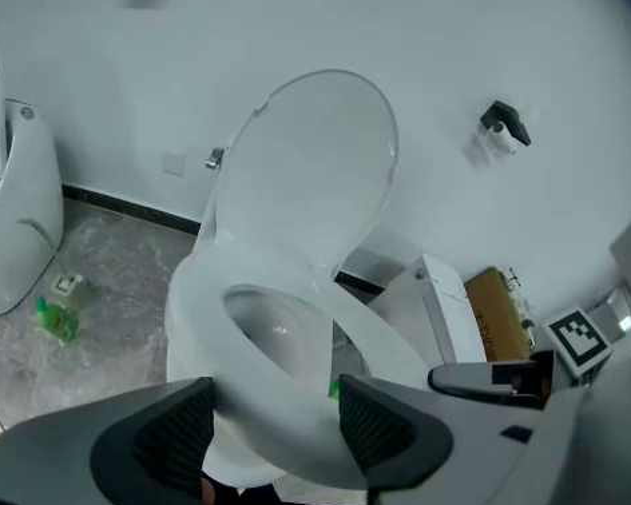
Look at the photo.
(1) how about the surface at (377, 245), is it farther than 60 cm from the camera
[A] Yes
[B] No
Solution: A
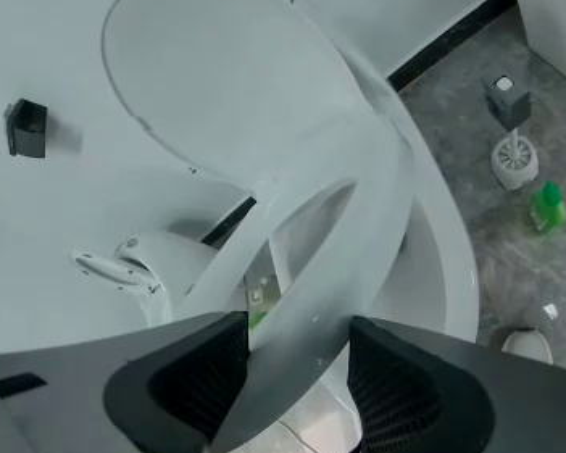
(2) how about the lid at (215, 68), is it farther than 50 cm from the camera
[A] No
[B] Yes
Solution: A
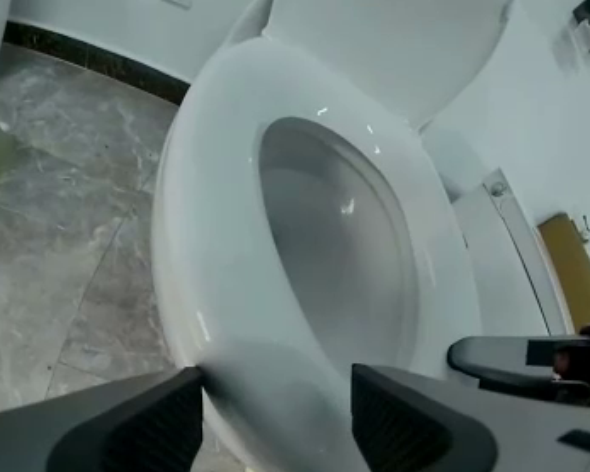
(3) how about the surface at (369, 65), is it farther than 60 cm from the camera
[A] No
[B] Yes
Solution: A
